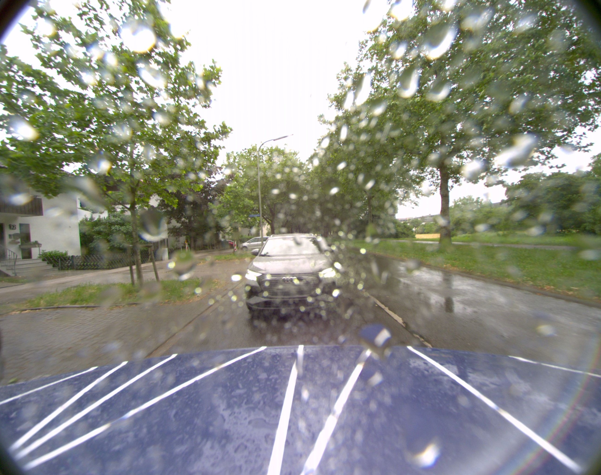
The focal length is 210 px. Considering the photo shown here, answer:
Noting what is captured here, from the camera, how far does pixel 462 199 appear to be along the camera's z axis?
7310 centimetres

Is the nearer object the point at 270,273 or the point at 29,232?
the point at 270,273

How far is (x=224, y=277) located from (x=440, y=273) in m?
8.64

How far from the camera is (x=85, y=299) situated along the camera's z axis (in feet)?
19.3

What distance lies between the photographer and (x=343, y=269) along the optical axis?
1017 cm

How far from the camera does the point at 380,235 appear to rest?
50910 millimetres

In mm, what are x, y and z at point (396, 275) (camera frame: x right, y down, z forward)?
(3649, 1379, 8109)

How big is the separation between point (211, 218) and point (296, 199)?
11.2 metres

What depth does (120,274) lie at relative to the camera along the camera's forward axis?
10890mm

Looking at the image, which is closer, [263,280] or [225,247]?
[263,280]

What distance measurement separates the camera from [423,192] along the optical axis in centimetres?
2836

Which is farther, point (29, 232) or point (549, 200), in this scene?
point (549, 200)

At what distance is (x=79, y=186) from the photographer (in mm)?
6227

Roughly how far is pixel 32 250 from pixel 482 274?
2301cm

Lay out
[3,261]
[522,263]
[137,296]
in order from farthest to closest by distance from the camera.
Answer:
[3,261] > [522,263] > [137,296]

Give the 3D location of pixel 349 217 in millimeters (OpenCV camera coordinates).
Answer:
(9891, -4619, 43387)

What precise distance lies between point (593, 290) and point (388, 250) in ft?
38.3

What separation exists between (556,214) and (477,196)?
6265 cm

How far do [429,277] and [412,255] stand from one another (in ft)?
11.5

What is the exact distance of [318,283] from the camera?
381 cm

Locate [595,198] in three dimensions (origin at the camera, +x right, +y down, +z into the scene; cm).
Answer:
(2556, -357, 1837)

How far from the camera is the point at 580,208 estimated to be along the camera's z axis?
19048 mm

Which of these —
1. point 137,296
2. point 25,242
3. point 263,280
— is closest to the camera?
point 263,280
